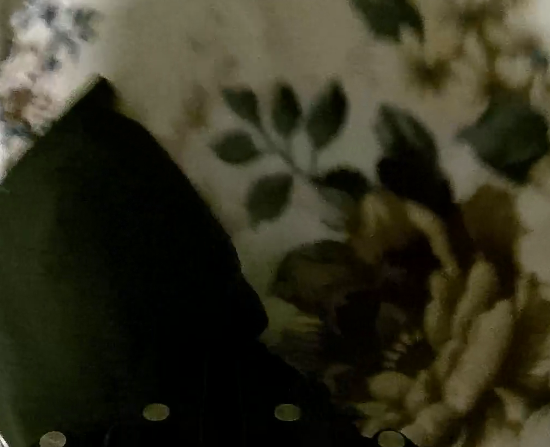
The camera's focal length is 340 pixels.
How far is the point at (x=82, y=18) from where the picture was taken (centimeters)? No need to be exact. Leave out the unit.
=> 22
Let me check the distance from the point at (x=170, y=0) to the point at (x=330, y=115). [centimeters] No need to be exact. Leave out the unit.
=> 14
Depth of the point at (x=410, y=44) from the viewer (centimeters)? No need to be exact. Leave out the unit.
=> 15
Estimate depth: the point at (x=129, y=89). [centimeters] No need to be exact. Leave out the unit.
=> 20
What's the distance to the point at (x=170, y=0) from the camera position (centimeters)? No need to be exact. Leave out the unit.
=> 19
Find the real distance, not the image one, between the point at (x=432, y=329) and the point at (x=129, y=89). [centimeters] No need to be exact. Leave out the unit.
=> 23
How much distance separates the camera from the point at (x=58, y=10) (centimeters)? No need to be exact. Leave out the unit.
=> 23
